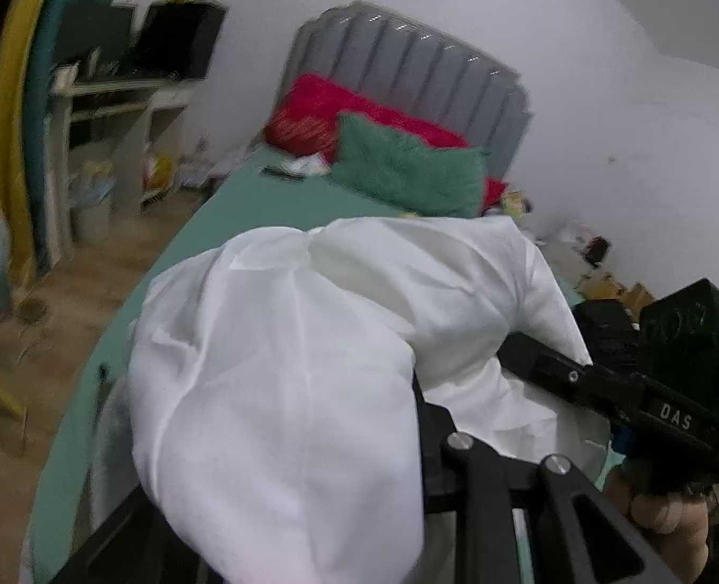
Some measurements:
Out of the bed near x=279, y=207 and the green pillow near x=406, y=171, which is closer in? the bed
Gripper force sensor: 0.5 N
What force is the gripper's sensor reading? 0.5 N
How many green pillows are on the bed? There is one green pillow on the bed.
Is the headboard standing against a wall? Yes, it is.
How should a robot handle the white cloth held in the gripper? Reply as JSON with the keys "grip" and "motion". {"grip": "firm enough that the fabric does not slip, without pulling hard on it", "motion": "lift and move slowly so the cloth does not snag"}
